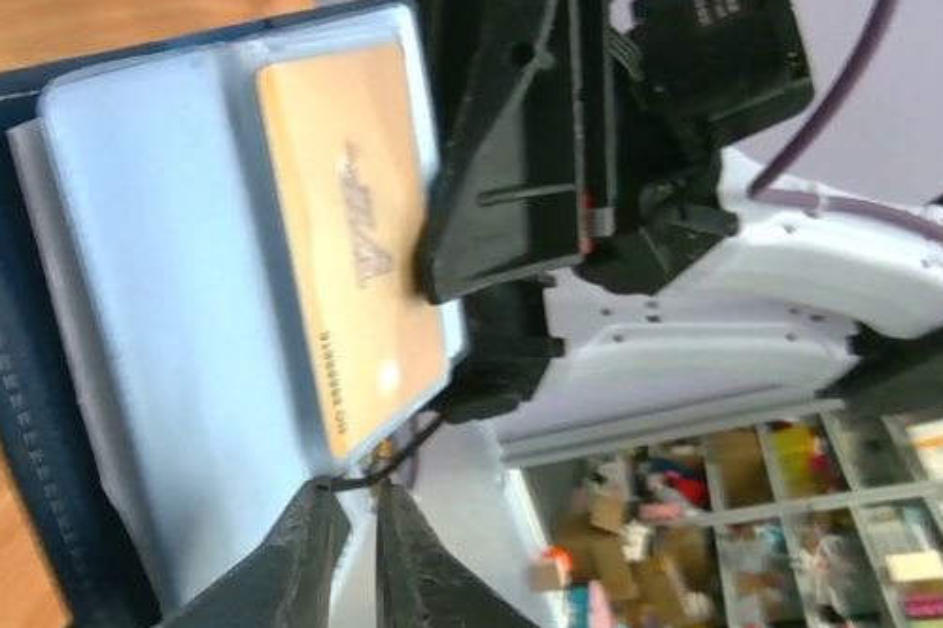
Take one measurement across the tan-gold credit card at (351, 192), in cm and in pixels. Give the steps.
Actual span: about 8.5 cm
Opposite edges: (327, 56), (393, 418)
Span in pixels = sqrt((393 - 327)^2 + (418 - 56)^2) = 368 px
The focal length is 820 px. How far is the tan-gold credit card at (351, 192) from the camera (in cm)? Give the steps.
Distance from the camera = focal length * actual span / span in pixels = 820 * 8.5 / 368 = 18.9 cm
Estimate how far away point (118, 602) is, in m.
0.13
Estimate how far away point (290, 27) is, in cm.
17.1
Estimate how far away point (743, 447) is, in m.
5.46
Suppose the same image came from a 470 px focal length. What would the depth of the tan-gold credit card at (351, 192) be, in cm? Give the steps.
Distance from the camera = focal length * actual span / span in pixels = 470 * 8.5 / 368 = 10.9 cm
